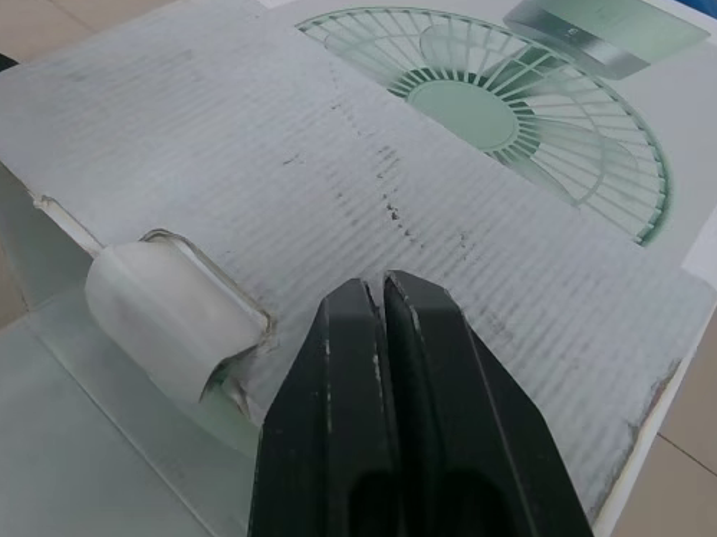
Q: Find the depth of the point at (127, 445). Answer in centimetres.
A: 16.0 centimetres.
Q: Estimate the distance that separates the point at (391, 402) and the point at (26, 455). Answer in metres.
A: 0.132 metres.
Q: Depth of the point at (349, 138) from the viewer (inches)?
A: 5.3 inches.
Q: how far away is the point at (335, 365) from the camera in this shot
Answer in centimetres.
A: 7.4 centimetres.
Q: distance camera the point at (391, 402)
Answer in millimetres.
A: 69 millimetres.
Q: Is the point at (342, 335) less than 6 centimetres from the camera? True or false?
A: False.
